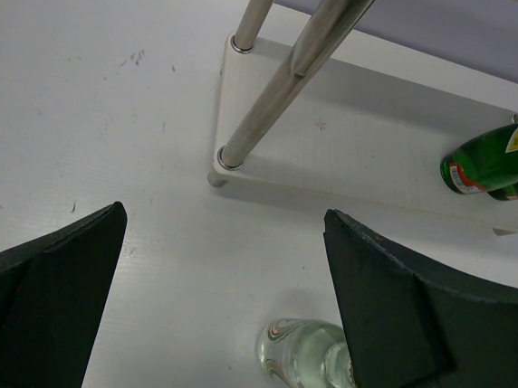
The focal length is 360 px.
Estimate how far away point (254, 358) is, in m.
0.386
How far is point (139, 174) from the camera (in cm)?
41.7
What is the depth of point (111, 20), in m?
0.477
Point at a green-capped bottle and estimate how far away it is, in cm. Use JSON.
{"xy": [491, 162], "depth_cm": 40.7}
